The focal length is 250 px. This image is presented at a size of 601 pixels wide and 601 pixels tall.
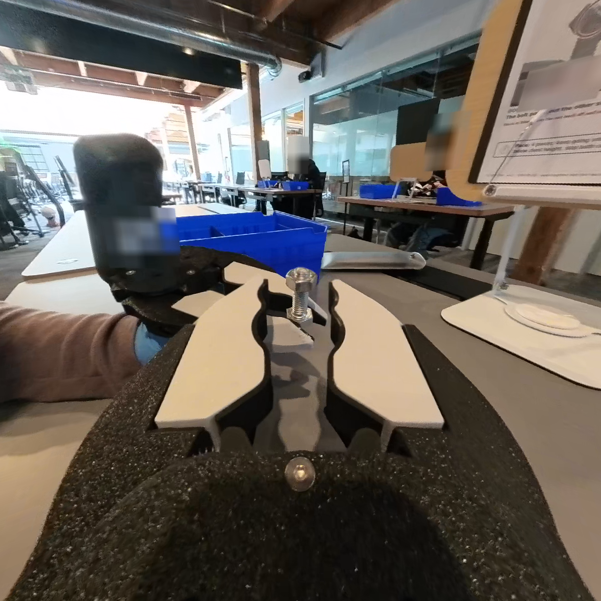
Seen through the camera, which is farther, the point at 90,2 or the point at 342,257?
the point at 90,2

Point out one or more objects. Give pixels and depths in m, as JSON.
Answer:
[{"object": "nut", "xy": [301, 277], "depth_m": 0.144}, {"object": "bolt", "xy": [299, 300], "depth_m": 0.158}, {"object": "blue bin", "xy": [261, 241], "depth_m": 0.352}, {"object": "sign stand", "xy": [520, 328], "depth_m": 0.315}]

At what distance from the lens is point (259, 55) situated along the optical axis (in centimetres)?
413.9

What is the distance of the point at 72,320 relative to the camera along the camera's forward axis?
22.2cm

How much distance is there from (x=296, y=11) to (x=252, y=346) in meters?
6.273

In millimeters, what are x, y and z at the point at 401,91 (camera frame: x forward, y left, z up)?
(3905, -1563, 3231)

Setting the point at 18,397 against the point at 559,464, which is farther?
the point at 18,397

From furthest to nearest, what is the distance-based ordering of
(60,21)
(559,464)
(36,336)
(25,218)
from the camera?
1. (25,218)
2. (60,21)
3. (36,336)
4. (559,464)

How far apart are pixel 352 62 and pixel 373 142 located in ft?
4.250

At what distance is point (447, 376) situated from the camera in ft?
0.238

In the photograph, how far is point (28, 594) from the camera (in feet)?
0.126

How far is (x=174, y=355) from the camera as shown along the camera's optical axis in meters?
0.080

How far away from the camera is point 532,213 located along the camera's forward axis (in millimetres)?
2917

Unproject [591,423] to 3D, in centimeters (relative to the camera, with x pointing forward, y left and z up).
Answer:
(19.8, -22.8, -9.7)

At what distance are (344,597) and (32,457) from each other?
9.58 inches

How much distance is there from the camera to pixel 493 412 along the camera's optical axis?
0.064 meters

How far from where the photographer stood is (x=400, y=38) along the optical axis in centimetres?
356.3

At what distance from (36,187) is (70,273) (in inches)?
249.09
